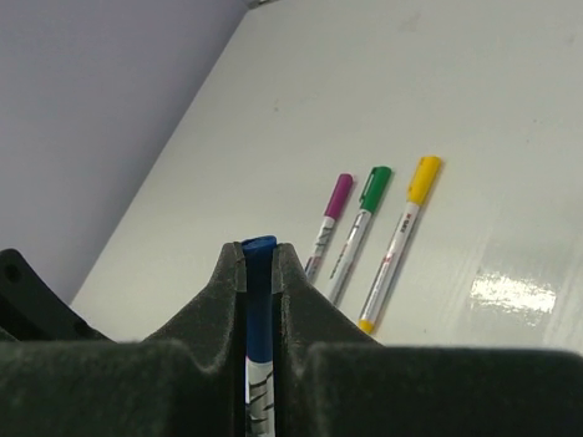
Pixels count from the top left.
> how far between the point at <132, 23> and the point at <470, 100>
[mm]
Roughly 532 mm.
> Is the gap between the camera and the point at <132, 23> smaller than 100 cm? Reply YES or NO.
YES
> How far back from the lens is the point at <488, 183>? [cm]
The depth is 33.6 cm.
